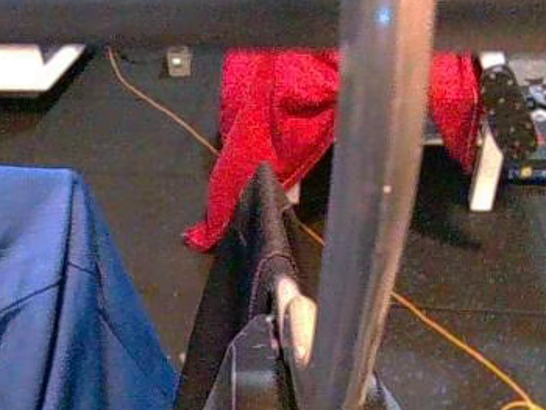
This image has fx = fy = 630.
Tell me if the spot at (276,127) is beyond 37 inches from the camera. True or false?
true
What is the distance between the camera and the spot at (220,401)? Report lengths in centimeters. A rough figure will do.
The camera is 8 centimeters from the spot at (220,401).
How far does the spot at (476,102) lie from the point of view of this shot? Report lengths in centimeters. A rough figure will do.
That's 111 centimeters.
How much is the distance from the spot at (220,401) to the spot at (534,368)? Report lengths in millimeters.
About 1141 millimeters, straight-line.
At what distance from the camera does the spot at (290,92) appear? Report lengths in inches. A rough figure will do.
It's roughly 45 inches from the lens.
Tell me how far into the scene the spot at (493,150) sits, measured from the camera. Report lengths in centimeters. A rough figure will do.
Roughly 136 centimeters from the viewpoint.
